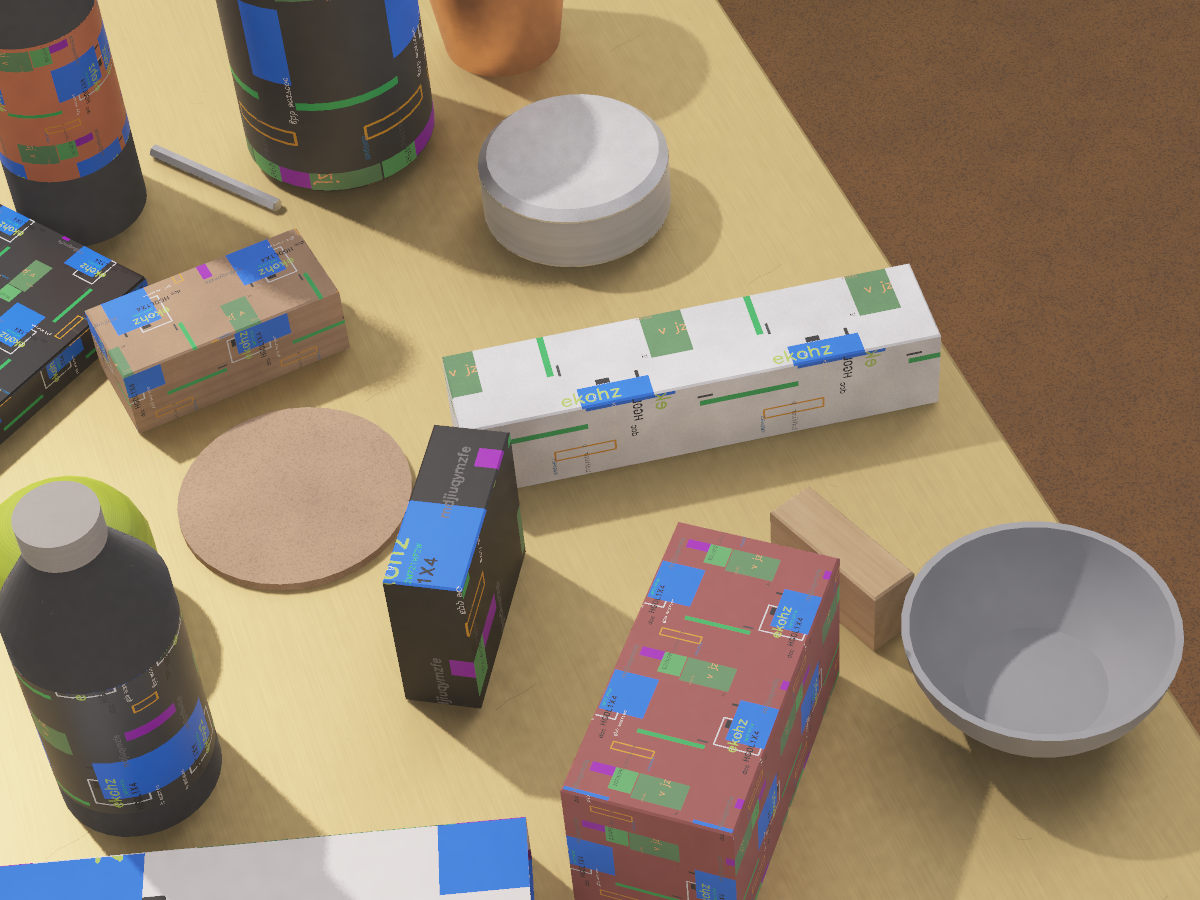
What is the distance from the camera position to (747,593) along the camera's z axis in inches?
36.78

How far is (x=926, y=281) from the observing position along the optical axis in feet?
7.79

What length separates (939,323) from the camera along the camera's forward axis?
2.34 meters

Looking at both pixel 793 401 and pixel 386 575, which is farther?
pixel 793 401

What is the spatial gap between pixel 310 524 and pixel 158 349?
103mm

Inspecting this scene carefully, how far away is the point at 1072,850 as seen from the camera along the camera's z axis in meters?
0.94

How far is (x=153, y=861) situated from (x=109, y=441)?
0.24 m

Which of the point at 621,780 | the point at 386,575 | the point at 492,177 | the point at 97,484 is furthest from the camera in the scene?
the point at 492,177

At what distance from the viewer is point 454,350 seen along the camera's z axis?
1.13 meters

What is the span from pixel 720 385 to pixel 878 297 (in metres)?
0.08

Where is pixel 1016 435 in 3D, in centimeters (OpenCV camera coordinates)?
(35.9, -1.2, 224.1)

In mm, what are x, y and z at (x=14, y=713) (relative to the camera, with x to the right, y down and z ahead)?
(-227, 102, 1008)

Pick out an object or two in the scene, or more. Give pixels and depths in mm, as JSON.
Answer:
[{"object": "box", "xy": [218, 329], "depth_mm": 1093}]

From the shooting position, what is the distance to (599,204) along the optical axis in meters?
1.13

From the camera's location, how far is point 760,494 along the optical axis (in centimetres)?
105.9

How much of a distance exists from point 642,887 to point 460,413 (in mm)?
226

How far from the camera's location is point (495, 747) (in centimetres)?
98.2

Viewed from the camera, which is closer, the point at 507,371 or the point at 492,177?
the point at 507,371
